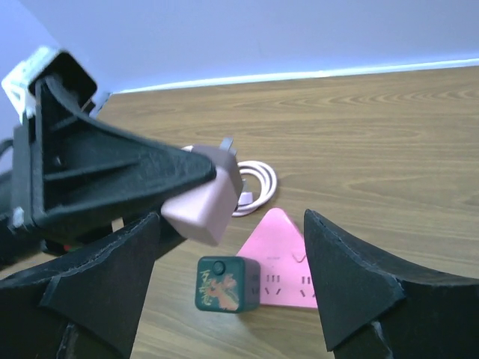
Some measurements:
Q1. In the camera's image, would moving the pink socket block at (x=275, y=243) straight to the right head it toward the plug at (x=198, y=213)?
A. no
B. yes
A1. A

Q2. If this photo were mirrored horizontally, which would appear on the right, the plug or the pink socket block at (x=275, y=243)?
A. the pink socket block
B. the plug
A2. B

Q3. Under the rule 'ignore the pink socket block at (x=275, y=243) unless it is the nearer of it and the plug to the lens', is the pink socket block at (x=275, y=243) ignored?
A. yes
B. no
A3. A

